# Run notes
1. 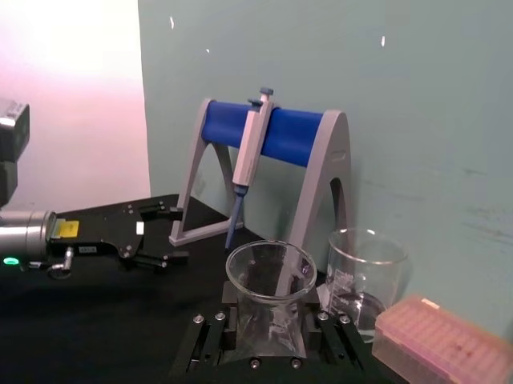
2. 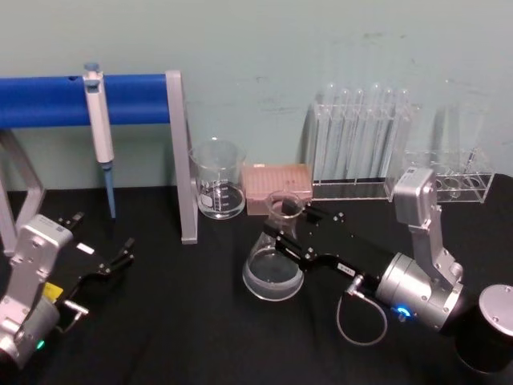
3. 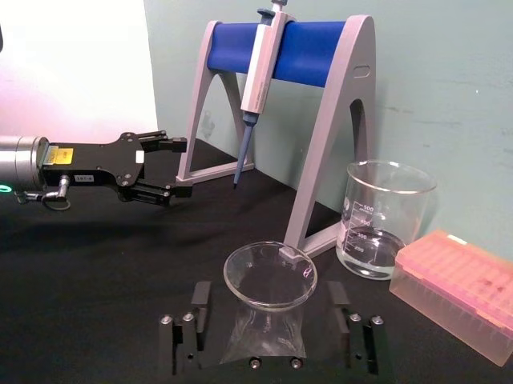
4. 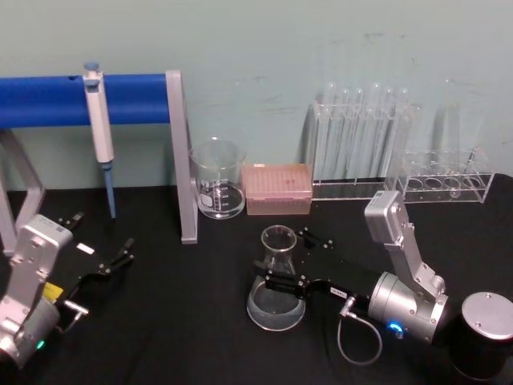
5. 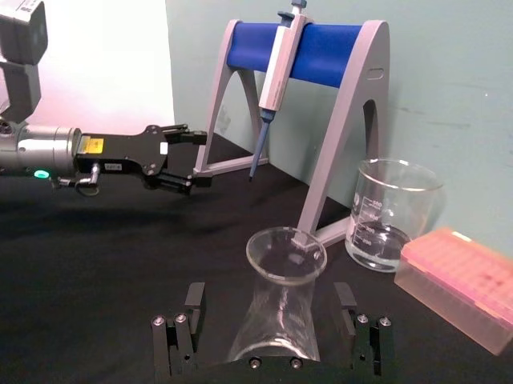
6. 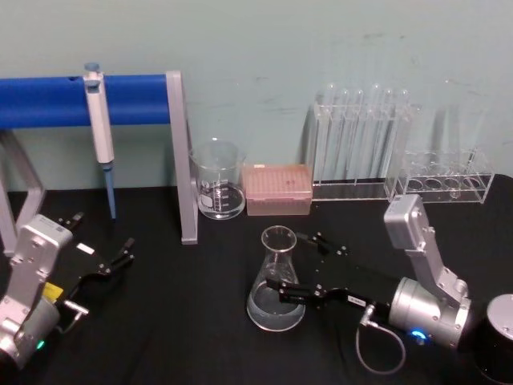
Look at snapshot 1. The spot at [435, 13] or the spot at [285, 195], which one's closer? the spot at [435, 13]
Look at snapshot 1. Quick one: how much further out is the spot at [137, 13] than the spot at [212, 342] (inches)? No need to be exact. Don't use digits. thirty-two inches
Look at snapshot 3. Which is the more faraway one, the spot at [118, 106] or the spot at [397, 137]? the spot at [118, 106]
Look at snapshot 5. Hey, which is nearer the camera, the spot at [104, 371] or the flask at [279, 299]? the flask at [279, 299]
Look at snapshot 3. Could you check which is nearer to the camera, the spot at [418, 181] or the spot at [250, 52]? the spot at [418, 181]
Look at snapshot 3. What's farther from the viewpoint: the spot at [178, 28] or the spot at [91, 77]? the spot at [91, 77]
